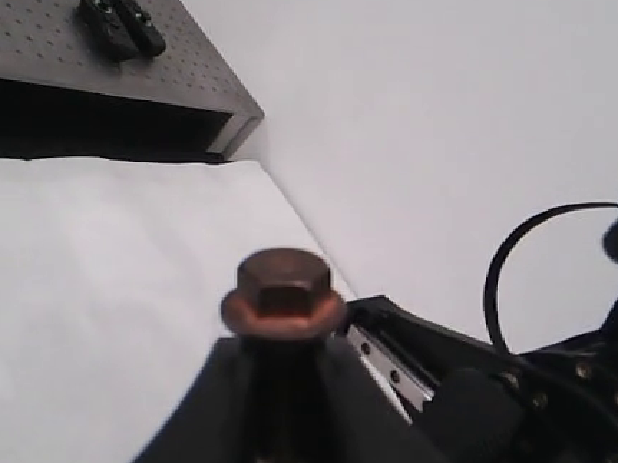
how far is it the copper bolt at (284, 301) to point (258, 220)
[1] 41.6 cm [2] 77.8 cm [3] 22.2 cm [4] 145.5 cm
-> 2
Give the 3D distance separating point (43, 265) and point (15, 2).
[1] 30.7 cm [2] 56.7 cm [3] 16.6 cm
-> 1
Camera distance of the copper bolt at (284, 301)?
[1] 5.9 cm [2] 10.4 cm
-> 2
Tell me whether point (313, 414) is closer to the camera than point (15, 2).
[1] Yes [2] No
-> 1
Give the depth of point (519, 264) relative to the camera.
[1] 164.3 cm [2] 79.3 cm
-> 2
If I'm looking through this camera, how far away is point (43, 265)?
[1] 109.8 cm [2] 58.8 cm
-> 2
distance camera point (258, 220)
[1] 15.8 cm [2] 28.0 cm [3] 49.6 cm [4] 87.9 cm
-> 4
